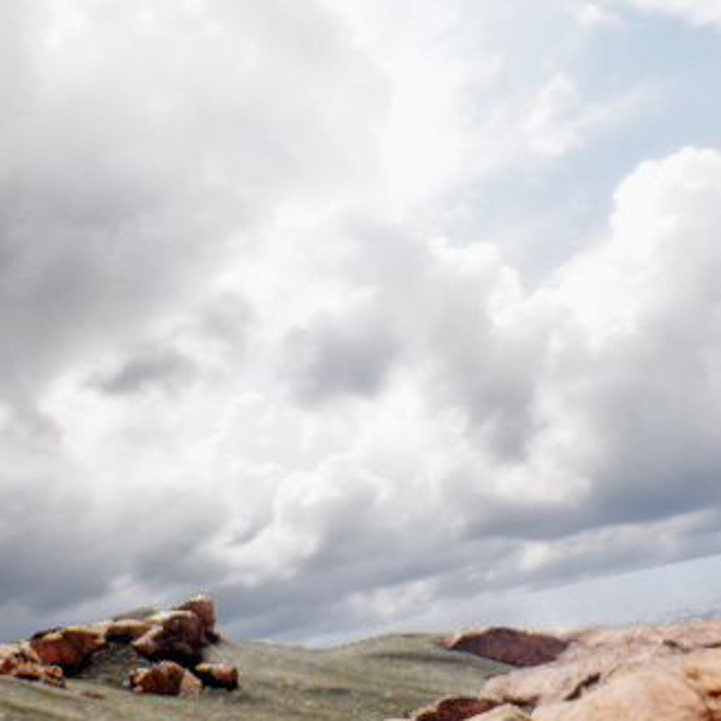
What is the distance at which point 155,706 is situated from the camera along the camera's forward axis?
82522mm

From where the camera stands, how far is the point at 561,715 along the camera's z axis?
19.4m

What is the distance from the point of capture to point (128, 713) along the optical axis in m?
75.4

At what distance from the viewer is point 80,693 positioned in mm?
80290

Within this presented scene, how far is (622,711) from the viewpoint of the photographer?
18012 millimetres

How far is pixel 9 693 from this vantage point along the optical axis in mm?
69586
